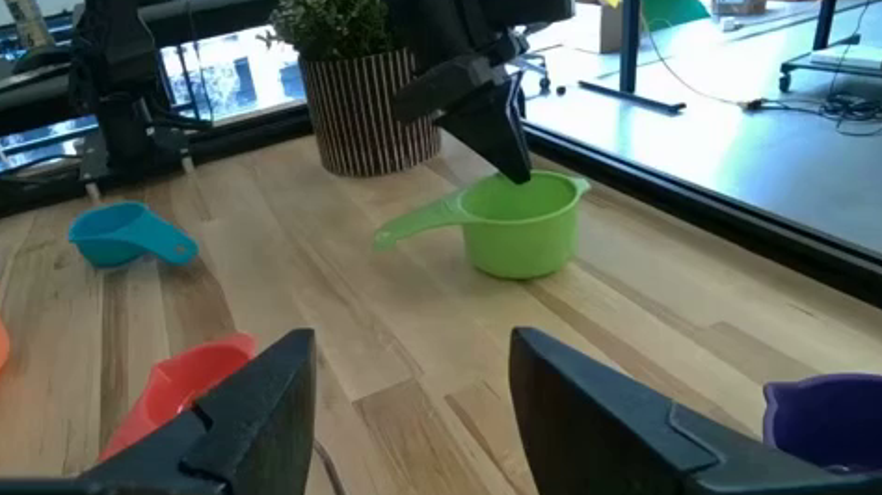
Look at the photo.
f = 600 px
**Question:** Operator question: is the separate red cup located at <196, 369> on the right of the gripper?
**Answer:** No.

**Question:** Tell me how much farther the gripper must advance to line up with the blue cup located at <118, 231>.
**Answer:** Looks like 36.8 centimetres.

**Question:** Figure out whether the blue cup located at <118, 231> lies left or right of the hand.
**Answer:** Pretty sure it's left.

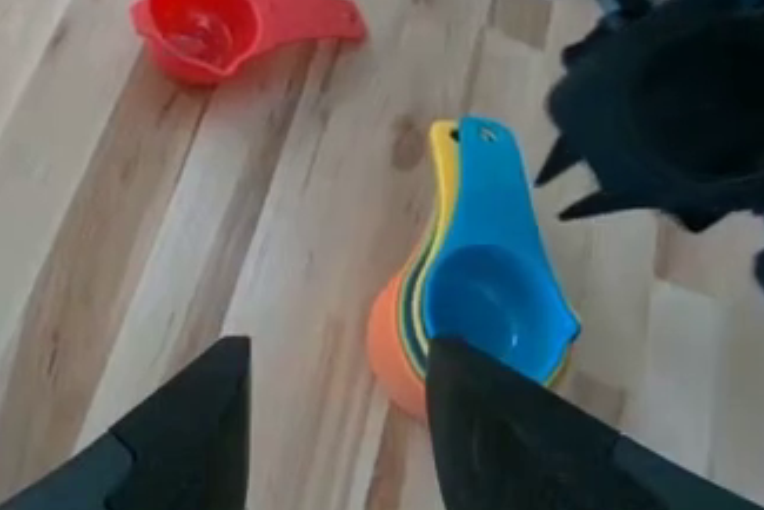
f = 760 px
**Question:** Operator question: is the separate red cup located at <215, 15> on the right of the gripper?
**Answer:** No.

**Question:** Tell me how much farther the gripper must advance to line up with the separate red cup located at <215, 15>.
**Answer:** Looks like 32.6 centimetres.

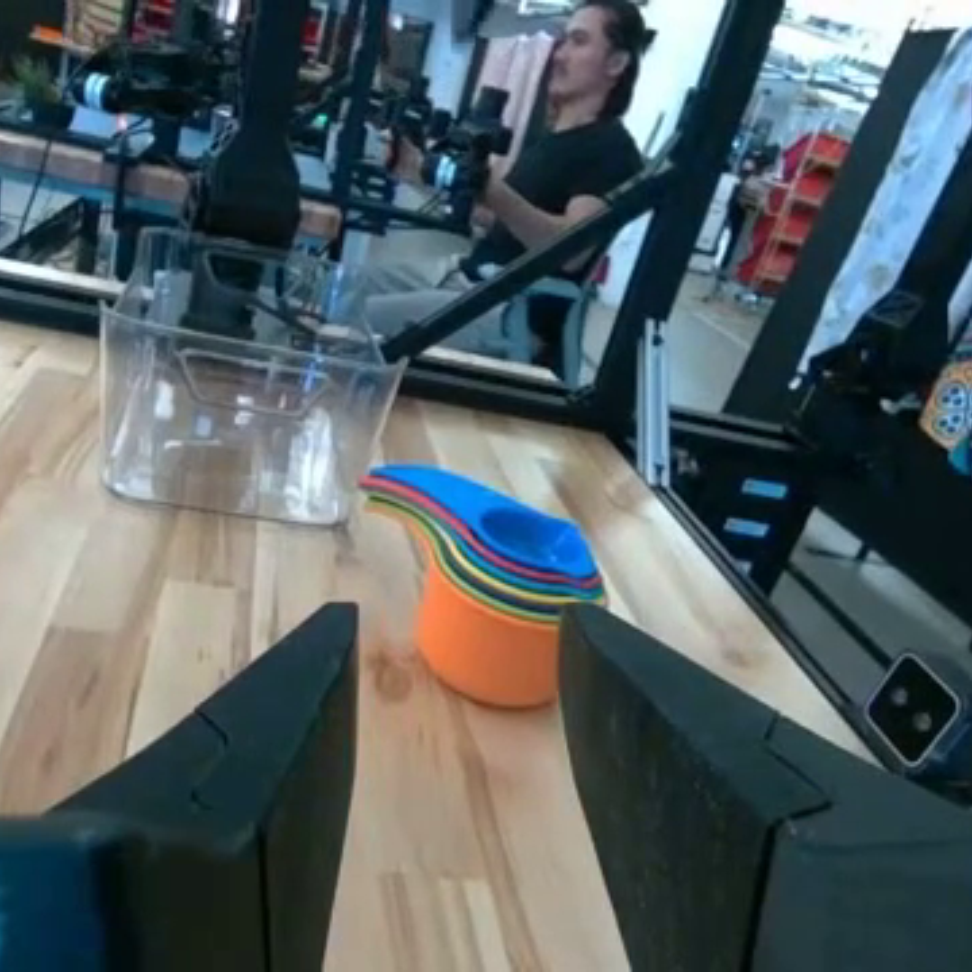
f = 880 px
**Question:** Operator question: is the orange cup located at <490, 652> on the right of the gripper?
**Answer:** Yes.

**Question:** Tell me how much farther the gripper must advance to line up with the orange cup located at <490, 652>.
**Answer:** Looks like 24.4 centimetres.

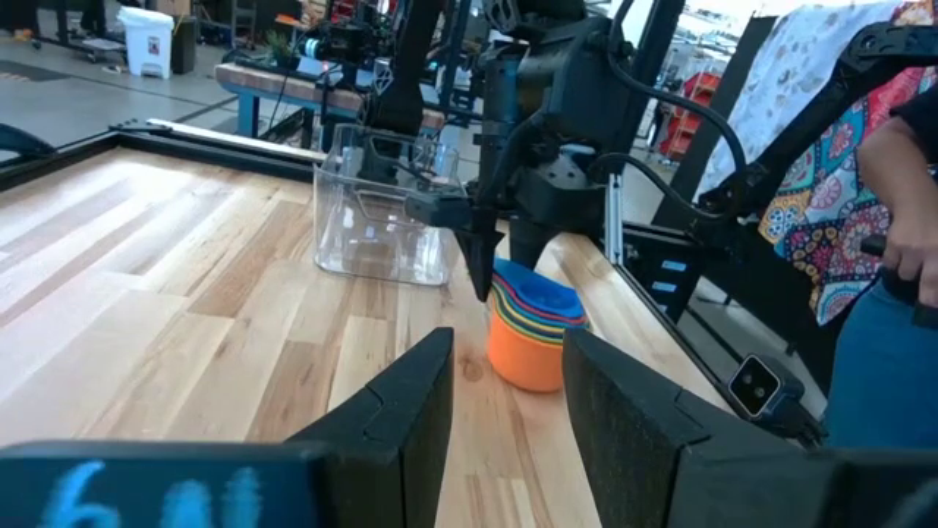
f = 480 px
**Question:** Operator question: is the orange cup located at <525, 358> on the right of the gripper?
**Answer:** Yes.

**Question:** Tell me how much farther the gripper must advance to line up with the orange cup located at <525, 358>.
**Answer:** Looks like 24.5 centimetres.

